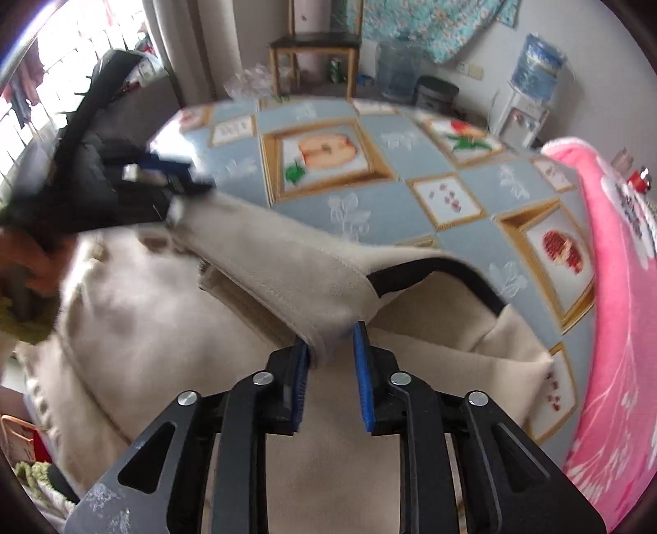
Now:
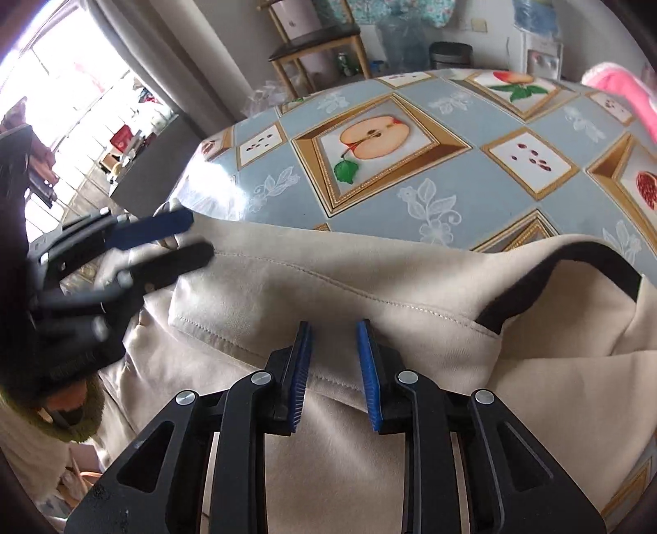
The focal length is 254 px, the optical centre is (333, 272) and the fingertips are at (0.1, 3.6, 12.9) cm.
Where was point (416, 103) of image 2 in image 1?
[370, 132]
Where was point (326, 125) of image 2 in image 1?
[292, 131]
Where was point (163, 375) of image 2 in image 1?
[109, 303]
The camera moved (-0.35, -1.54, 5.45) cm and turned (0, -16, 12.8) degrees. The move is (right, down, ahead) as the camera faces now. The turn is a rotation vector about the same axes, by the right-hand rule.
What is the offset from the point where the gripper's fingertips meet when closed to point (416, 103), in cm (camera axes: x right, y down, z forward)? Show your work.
In image 1: (370, 132)
Lens distortion: too large to triangulate
Estimated depth ≈ 21.9 cm
Right of the camera ≈ 9.0 cm
Down from the camera ≈ -18.2 cm
From the fingertips = (right, down, depth) − fingertips = (9.0, -18.2, 21.9) − (0.1, 3.6, 12.9) = (8.9, -21.8, 9.0) cm
Between the fingers? no
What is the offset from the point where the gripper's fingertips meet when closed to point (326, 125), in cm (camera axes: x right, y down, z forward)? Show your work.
In image 1: (292, 131)
Lens distortion: significant, but it mostly cancels in the depth
With the camera's turn undone = (292, 131) rotated by (0, 16, -12.8) degrees = (333, 139)
Shift in y = 139 − 125 = 14 px
Pixels from centre = 139 − 272 = -133 px
Depth = (focal length × move down − pixels from centre × move ahead) ÷ shift = (254 × (-1.54) − (-133) × 5.45) ÷ 14 = (-391.16 − (-724.85)) ÷ 14 = 333.69 ÷ 14 = 23.8 cm
Right of the camera ≈ -0.7 cm
Down from the camera ≈ -15.5 cm
From the fingertips = (right, down, depth) − fingertips = (-0.7, -15.5, 23.8) − (0.1, 3.6, 12.9) = (-0.8, -19.1, 10.9) cm
Between the fingers? no
